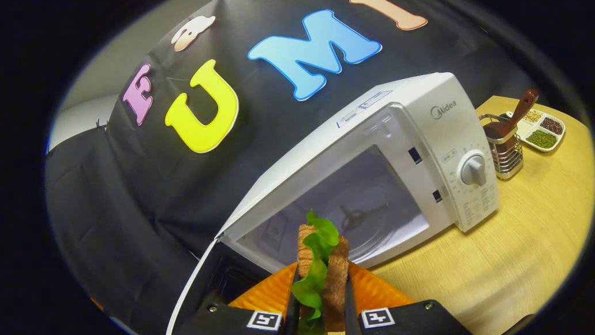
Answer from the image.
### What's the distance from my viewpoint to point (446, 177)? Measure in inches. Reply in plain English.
The camera is separated from point (446, 177) by 5.9in.

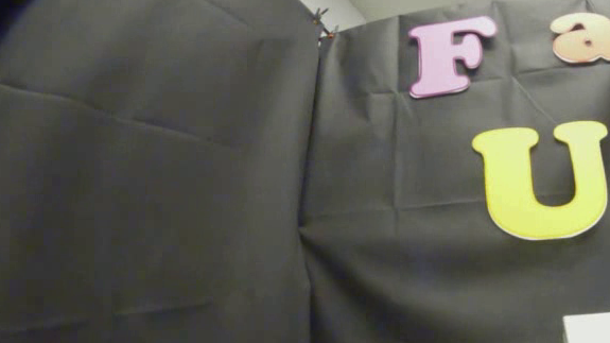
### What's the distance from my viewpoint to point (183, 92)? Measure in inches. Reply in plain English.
The camera is separated from point (183, 92) by 32.0in.

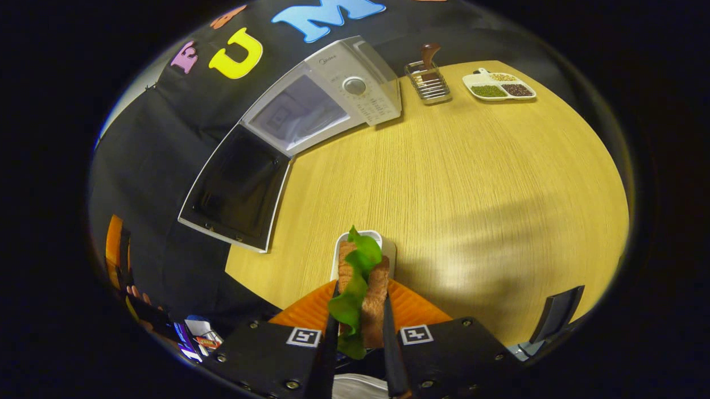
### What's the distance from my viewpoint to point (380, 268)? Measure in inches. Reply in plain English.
The camera is separated from point (380, 268) by 4.8in.

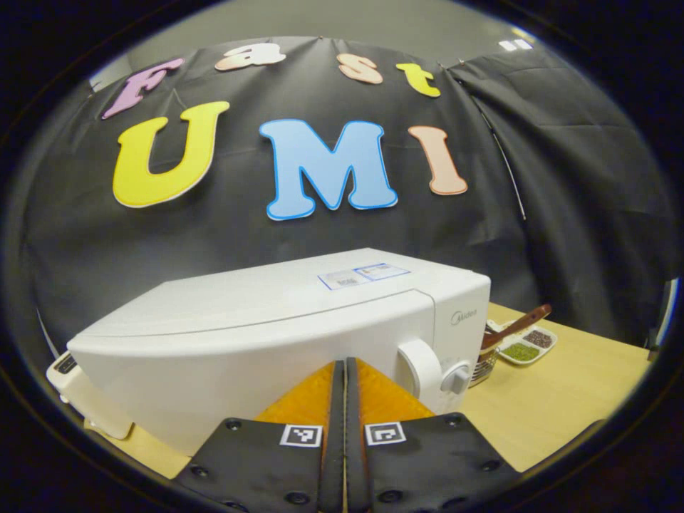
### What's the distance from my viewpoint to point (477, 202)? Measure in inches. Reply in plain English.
The camera is separated from point (477, 202) by 29.0in.

